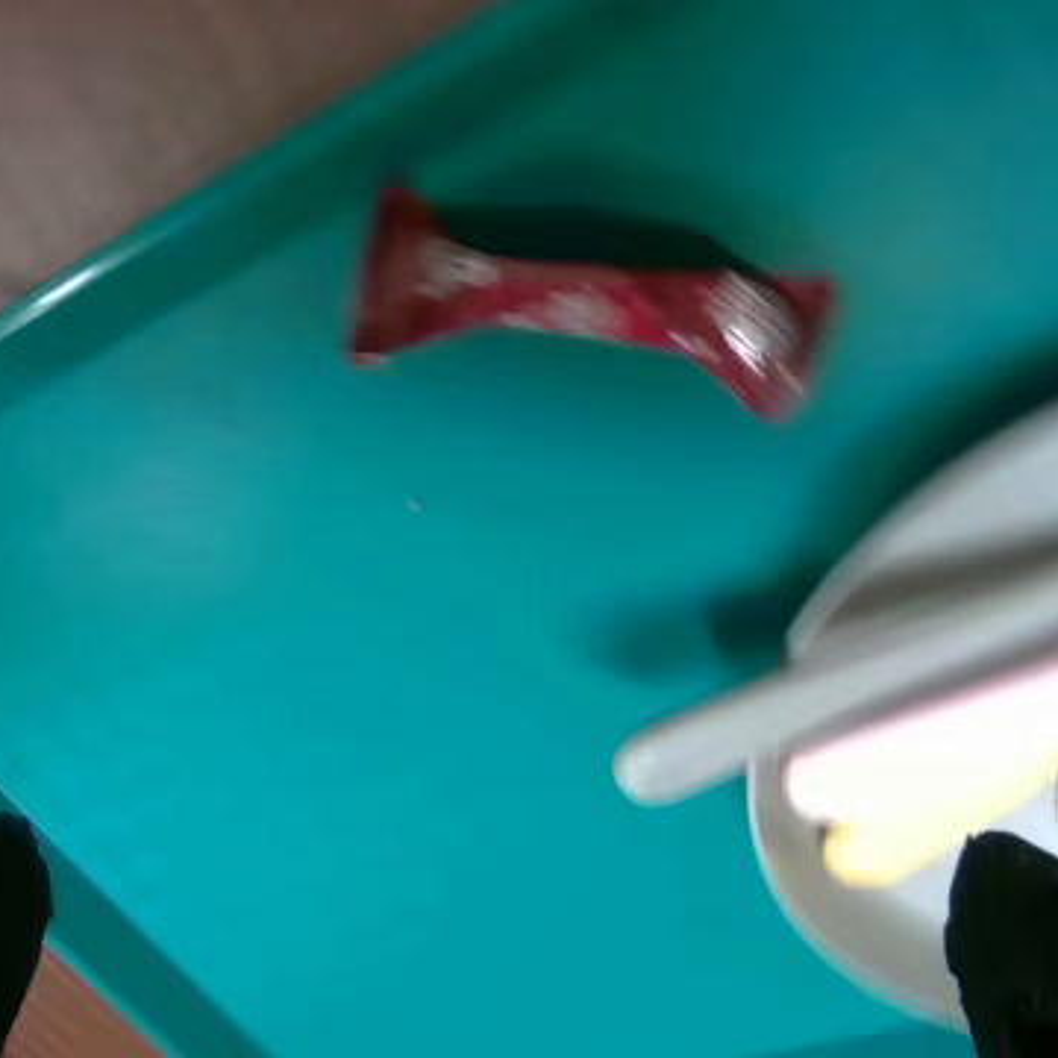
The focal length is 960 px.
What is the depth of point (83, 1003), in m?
0.32
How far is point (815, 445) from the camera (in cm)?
19.1
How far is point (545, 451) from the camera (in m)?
0.20
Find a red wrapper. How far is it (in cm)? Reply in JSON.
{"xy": [727, 318], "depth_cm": 16.3}
